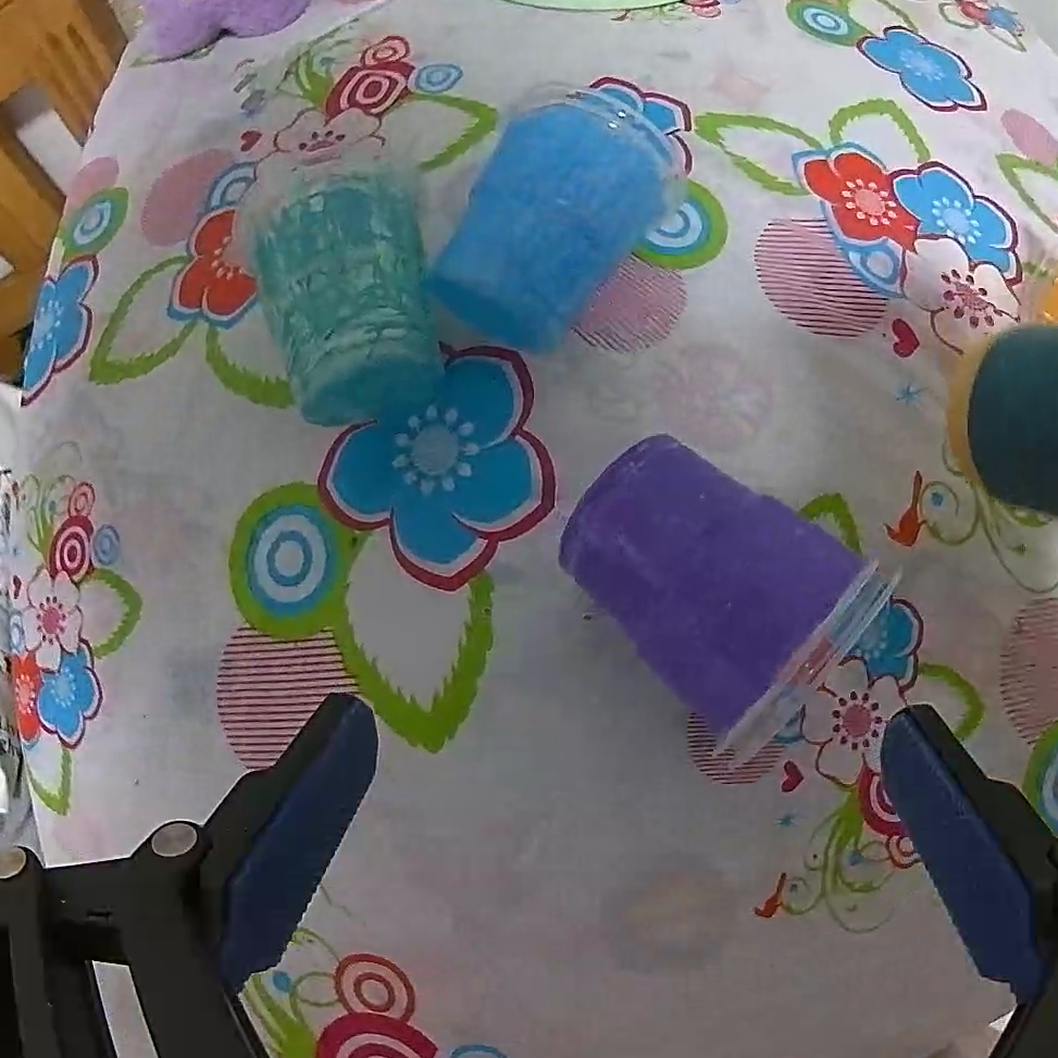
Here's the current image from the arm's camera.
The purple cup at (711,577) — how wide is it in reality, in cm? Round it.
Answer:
8 centimetres
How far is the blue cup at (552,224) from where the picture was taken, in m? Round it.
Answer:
0.20 metres
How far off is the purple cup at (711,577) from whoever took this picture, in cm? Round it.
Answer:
17 centimetres
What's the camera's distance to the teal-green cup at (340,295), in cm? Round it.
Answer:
19 centimetres
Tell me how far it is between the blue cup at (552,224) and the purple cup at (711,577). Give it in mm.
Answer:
123 millimetres
